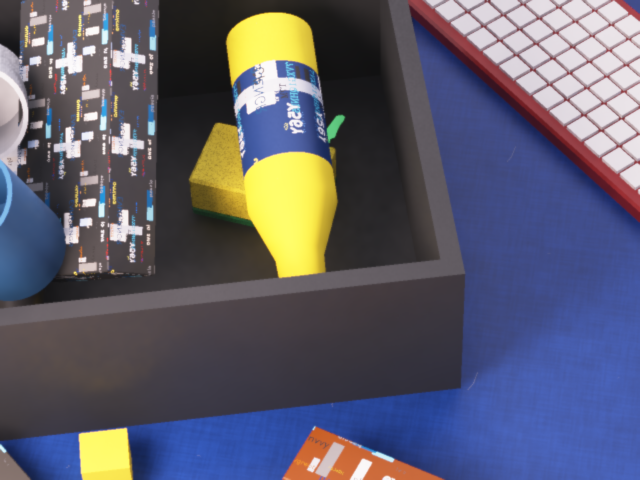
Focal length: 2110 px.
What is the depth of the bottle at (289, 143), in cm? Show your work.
Physical span ≈ 5.8 cm
Endpoints: (240, 150), (327, 138)
Span in pixels = √((327 − 240)² + (150 − 138)²) = 88 px
Depth = focal length × physical span / span in pixels = 2110 × 5.8 / 88 = 139.1 cm
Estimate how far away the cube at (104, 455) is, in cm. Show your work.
Physical span ≈ 3.1 cm
Endpoints: (81, 457), (130, 454)
Span in pixels = √((130 − 81)² + (457 − 454)²) = 49 px
Depth = focal length × physical span / span in pixels = 2110 × 3.1 / 49 = 133.5 cm
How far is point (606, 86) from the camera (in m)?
1.530
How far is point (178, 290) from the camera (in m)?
1.289
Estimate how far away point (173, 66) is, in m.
1.530
